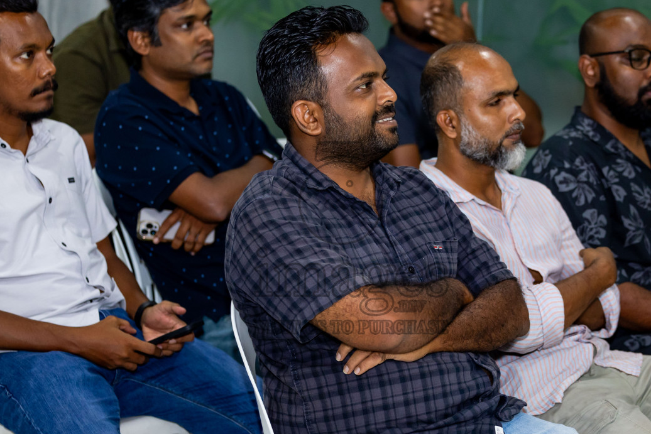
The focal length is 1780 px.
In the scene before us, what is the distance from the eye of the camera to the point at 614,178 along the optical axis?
16.5 ft

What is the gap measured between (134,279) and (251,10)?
2830 millimetres

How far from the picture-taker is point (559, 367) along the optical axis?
4.22 m

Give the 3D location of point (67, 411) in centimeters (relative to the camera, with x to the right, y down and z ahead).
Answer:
(-55, 41, 378)

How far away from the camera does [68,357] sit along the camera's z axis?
4052 millimetres

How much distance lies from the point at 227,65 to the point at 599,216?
319cm

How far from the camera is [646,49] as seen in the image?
17.8 ft

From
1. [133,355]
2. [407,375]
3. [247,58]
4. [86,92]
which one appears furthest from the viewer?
[247,58]

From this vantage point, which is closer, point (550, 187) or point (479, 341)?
point (479, 341)

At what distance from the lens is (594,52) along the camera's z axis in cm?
556

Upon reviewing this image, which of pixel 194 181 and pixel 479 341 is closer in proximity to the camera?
pixel 479 341

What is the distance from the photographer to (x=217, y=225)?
5.09 meters

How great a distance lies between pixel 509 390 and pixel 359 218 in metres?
0.75

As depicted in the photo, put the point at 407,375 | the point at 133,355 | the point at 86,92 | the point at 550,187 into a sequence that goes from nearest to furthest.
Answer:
the point at 407,375
the point at 133,355
the point at 550,187
the point at 86,92

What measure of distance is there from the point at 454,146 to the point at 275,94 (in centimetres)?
92

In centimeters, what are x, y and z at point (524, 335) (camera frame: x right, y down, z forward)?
(43, 25, 379)

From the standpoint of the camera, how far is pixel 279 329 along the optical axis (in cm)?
331

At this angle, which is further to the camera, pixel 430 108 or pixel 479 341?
pixel 430 108

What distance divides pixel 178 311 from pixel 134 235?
0.78 m

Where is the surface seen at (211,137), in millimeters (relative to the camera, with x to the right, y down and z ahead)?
(-345, -240, 5388)

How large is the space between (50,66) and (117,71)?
206cm

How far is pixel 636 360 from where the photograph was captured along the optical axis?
4505 millimetres

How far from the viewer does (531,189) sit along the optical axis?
4.64 metres
